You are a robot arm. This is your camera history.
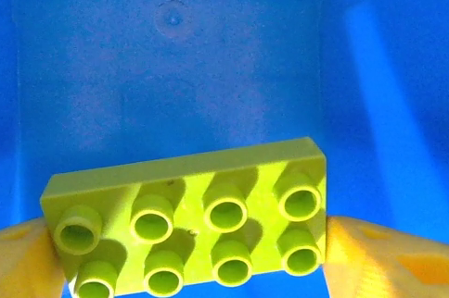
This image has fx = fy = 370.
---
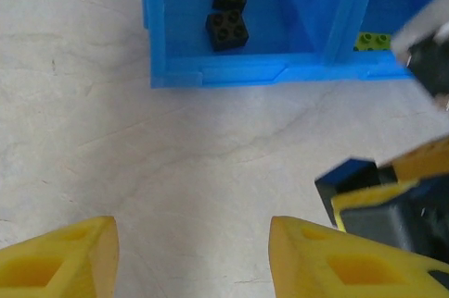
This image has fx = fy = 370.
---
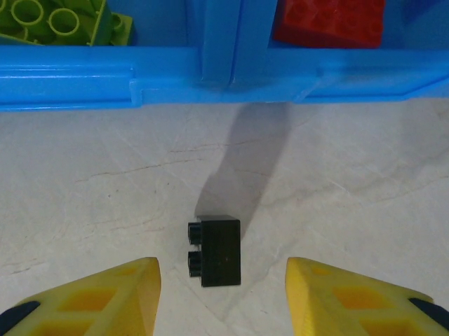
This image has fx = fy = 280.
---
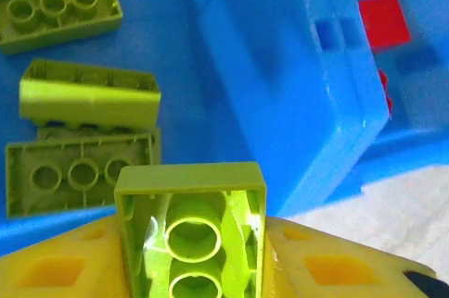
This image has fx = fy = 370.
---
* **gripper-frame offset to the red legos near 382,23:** 123 mm to the right / 14 mm up / 162 mm forward.
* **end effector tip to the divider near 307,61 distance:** 70 mm.
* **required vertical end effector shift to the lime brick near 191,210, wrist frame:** 14 mm up.
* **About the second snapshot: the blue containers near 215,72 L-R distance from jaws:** 20 mm to the right.
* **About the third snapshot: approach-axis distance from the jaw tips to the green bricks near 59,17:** 78 mm.
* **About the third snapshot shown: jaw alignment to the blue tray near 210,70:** 5 mm to the left / 60 mm up.
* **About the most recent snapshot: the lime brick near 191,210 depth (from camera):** 81 mm.
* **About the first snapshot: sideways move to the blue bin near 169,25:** 9 mm to the left.
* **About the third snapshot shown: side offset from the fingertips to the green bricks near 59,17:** 76 mm to the left.
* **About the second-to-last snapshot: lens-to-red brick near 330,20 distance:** 166 mm.
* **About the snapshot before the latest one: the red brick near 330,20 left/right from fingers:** 66 mm to the right.
